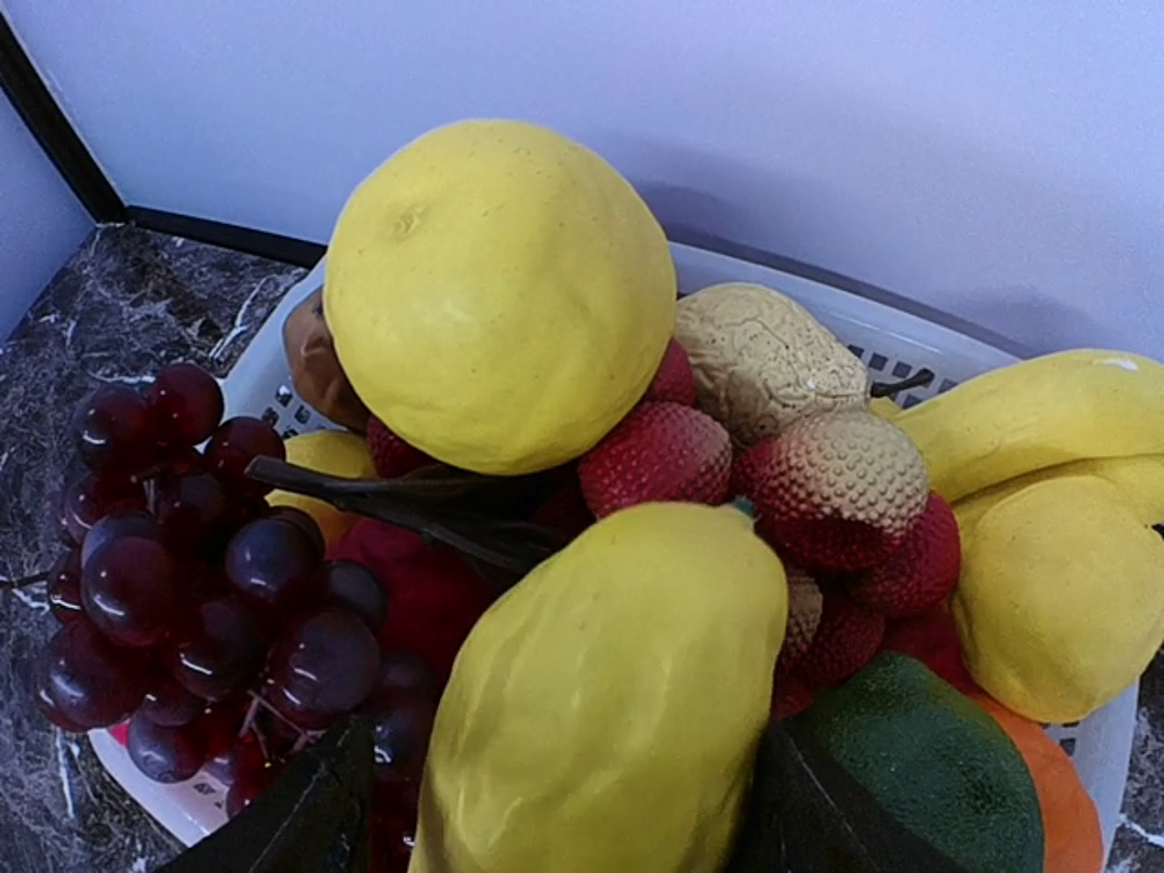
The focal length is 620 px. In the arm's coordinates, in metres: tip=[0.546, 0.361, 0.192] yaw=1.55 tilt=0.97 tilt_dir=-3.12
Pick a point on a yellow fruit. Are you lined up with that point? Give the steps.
Yellow fruit: at (601, 710)
Going straight down, the gripper lands at: (567, 753)
Offset right in the image ≈ 0.006 m
Offset up in the image ≈ 0.006 m
Image right, in the arm's axes = (cos(yaw), sin(yaw)) = (cos(1.55), sin(1.55)) = (0.021, 1.000)
Image up, in the arm's axes = (-sin(yaw), cos(yaw)) = (-1.000, 0.021)
Move = offset right × image right + offset up × image up = 0.006 × (0.021, 1.000) + 0.006 × (-1.000, 0.021) = (-0.006, 0.006) m
New position = tip + move = (0.546, 0.361) + (-0.006, 0.006) = (0.540, 0.367) m
Length of the move = √((-0.006)² + 0.006²) = 0.008 m
Lined up (within 0.02 m)? 0.008 < 0.02, so yes
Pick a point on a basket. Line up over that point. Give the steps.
Basket: at (881, 324)
Going straight down, the gripper lands at: (567, 753)
Offset right in the image ≈ 0.115 m
Offset up in the image ≈ 0.141 m
Image right, in the arm's axes = (cos(yaw), sin(yaw)) = (cos(1.55), sin(1.55)) = (0.021, 1.000)
Image up, in the arm's axes = (-sin(yaw), cos(yaw)) = (-1.000, 0.021)
Move = offset right × image right + offset up × image up = 0.115 × (0.021, 1.000) + 0.141 × (-1.000, 0.021) = (-0.139, 0.118) m
New position = tip + move = (0.546, 0.361) + (-0.139, 0.118) = (0.407, 0.479) m
Length of the move = √((-0.139)² + 0.118²) = 0.182 m
Lined up before moving (within 0.02 m)? 0.182 ≥ 0.02, so no
